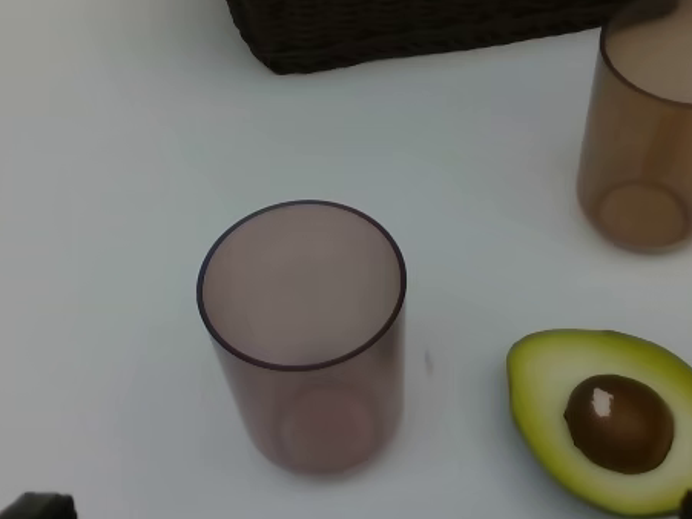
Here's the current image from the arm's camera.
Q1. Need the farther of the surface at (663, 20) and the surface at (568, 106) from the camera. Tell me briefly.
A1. Looks like the surface at (568, 106).

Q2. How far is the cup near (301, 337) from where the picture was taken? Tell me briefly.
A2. Close to 395 mm.

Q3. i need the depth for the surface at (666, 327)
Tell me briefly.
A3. Roughly 414 mm from the viewpoint.

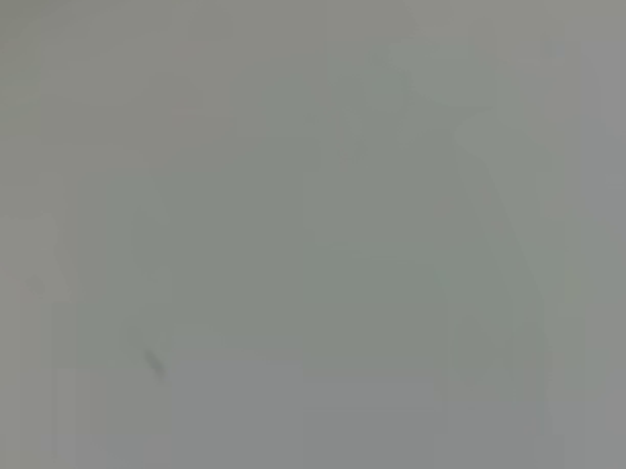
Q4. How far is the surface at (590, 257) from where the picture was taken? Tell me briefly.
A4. Close to 415 mm.

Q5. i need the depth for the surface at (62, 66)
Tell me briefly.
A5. Roughly 444 mm from the viewpoint.

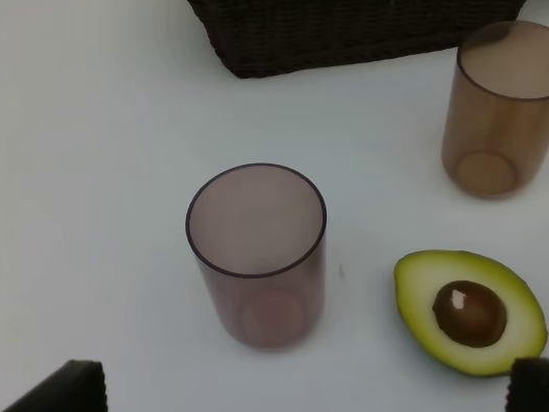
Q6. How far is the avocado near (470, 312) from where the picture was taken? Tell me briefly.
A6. Close to 338 mm.

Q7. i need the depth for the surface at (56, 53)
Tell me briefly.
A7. Roughly 560 mm from the viewpoint.

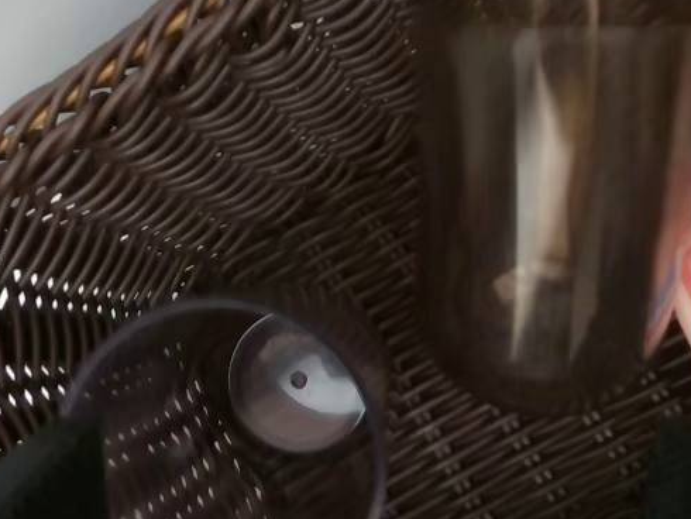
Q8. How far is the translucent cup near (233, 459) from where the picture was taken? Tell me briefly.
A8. Close to 271 mm.

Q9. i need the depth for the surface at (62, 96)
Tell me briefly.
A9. Roughly 203 mm from the viewpoint.

